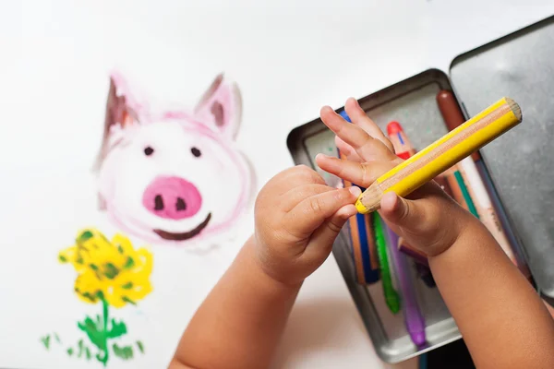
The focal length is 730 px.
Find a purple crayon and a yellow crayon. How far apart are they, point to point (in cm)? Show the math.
Purple crayon: at (406, 291), depth ≈ 51.6 cm
Yellow crayon: at (442, 153), depth ≈ 37.7 cm
Offset in the image plane ≈ 9.2 cm
Depth offset = 51.6 − 37.7 = 13.9 cm
Distance = √(offset in the image plane² + depth offset²) = √(9.2² + 13.9²) = 16.7 cm
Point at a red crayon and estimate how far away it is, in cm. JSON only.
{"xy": [400, 140], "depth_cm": 51.7}
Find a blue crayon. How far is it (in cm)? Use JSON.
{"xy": [363, 242], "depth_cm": 51.9}
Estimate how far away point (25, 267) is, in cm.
53.2
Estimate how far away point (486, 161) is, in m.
0.503
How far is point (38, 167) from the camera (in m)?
0.542
